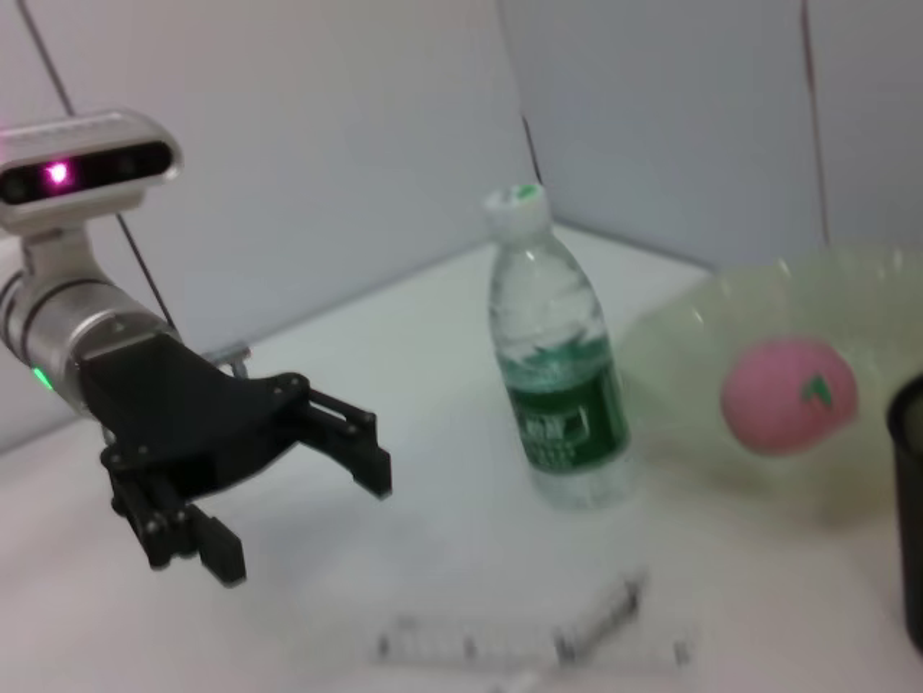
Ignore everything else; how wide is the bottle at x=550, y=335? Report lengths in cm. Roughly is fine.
I'd say 6 cm.

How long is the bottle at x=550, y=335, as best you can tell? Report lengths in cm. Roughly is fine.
It comes to about 18 cm.

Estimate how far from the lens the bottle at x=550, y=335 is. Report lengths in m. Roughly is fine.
The camera is 0.43 m from the bottle at x=550, y=335.

